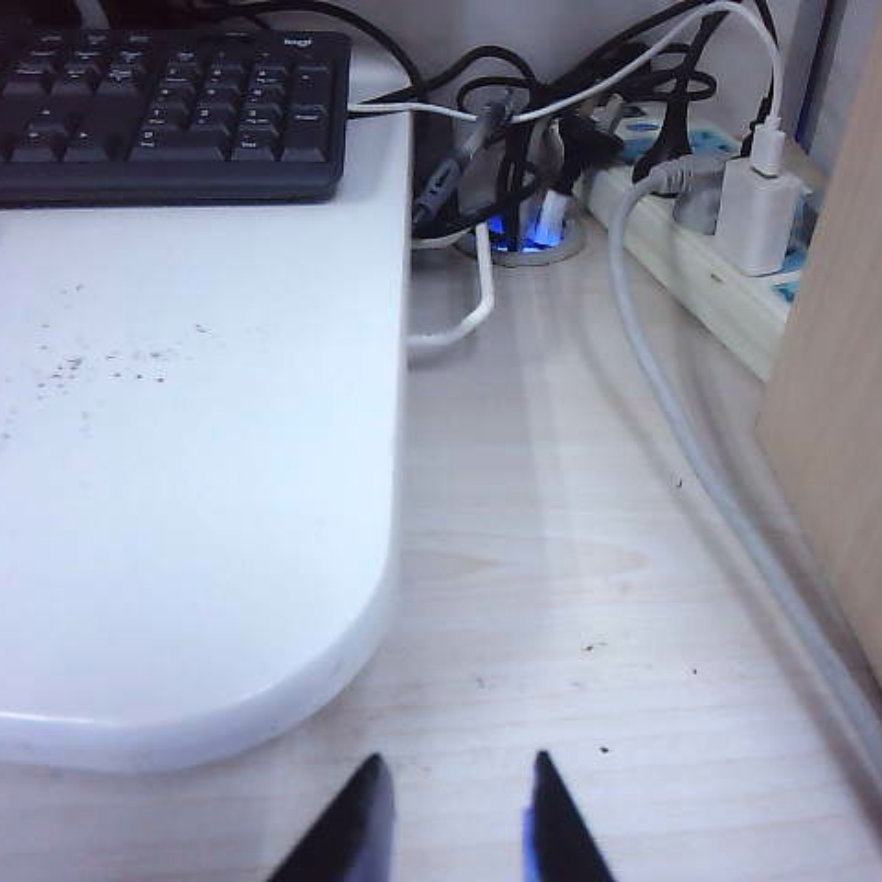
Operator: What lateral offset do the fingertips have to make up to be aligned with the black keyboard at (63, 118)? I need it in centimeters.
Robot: Left: 19.5 cm
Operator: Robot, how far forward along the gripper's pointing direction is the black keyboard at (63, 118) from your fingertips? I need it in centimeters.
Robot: 29.5 cm
